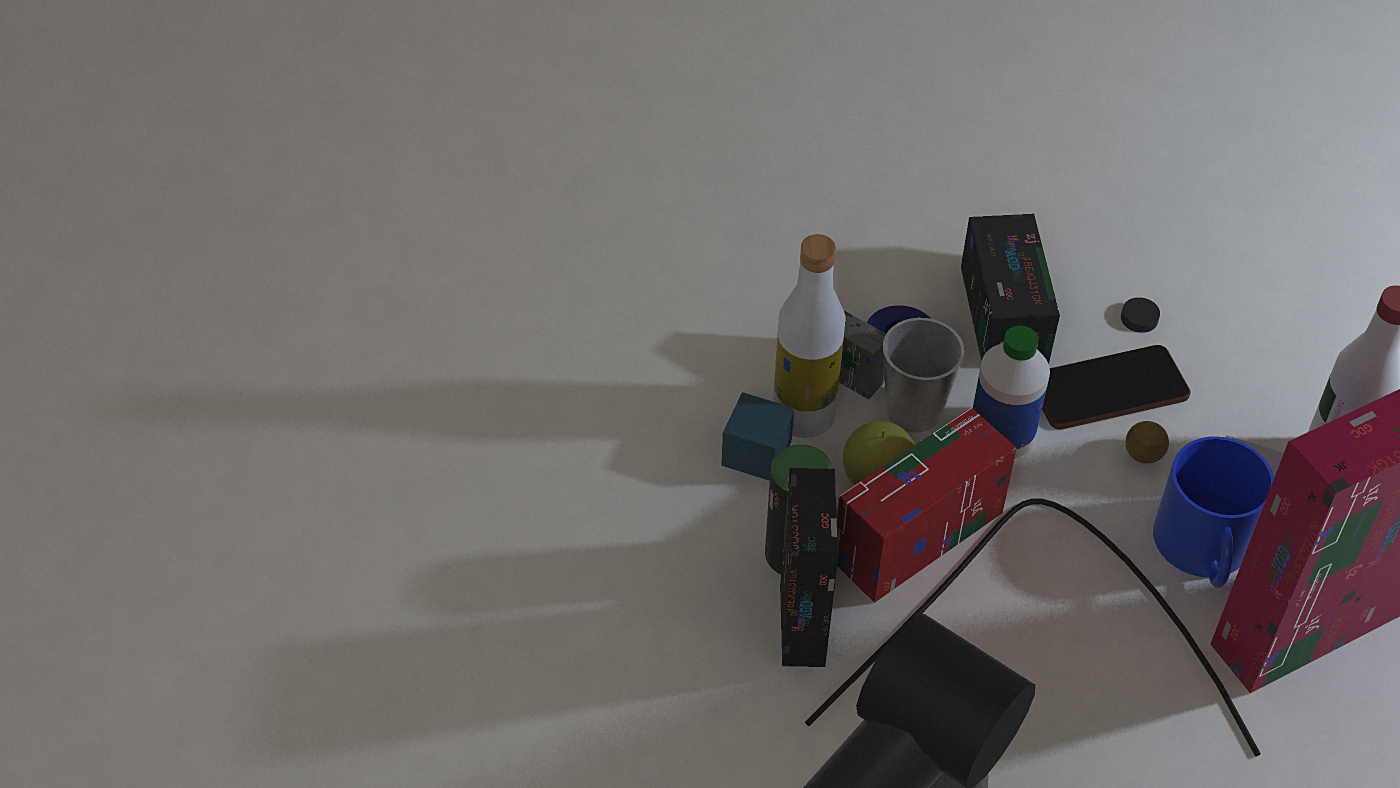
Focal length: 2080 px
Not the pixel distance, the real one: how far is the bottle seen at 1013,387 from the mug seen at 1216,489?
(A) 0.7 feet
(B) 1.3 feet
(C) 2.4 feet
(A) 0.7 feet
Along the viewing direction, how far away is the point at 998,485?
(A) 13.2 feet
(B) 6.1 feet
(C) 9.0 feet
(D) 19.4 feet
(B) 6.1 feet
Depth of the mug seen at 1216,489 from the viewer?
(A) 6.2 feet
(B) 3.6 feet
(A) 6.2 feet
